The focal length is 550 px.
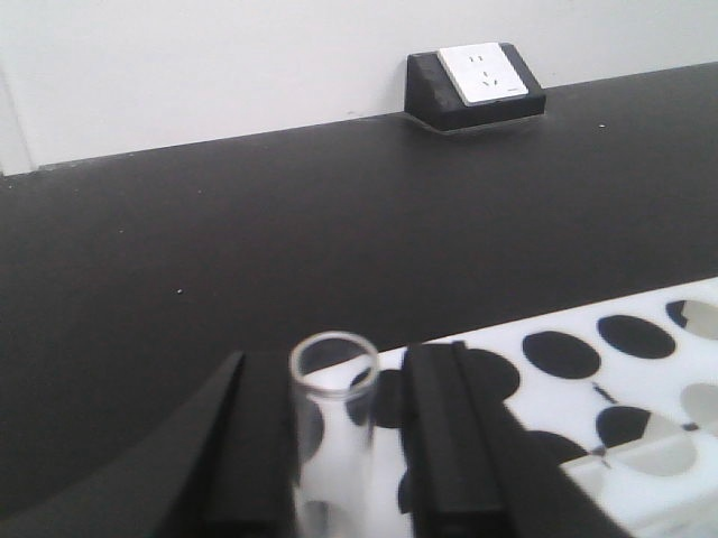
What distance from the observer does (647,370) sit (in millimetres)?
167

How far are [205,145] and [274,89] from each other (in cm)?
9.9

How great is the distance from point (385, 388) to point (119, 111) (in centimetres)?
49.9

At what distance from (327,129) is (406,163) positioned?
13.1 cm

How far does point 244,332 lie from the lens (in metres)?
0.331

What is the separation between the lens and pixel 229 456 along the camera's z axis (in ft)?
0.272

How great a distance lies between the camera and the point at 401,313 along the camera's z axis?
13.65 inches

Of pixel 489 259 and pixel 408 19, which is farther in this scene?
pixel 408 19

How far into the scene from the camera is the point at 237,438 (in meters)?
0.087

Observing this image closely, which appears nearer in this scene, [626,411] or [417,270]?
[626,411]

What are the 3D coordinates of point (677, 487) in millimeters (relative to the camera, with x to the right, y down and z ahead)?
(79, 58, 134)

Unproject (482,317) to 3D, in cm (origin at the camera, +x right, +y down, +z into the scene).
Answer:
(8.4, 4.5, 34.2)

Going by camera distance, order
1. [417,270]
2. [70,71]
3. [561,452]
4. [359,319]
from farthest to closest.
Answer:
[70,71] → [417,270] → [359,319] → [561,452]

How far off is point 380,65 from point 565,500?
0.637 meters

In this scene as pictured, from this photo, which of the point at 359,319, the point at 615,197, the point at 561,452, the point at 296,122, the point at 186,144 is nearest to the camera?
the point at 561,452

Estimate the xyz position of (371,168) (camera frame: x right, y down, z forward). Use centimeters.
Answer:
(2.4, -7.6, 54.5)

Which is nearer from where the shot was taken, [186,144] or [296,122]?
[186,144]

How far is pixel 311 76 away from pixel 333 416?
1.904ft

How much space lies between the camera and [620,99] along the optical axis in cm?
73.0

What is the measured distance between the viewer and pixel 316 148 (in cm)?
59.4

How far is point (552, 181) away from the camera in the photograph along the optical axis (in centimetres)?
51.6

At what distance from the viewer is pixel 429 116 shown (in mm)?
645

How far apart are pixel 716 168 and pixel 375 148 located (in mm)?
330
